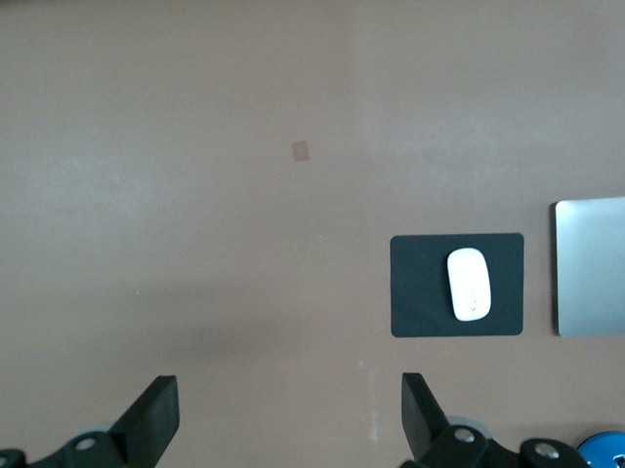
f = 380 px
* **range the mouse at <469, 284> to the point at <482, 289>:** 2.3 cm
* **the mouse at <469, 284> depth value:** 56.9 cm
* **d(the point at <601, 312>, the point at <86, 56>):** 88.8 cm
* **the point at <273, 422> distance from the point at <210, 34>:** 62.1 cm
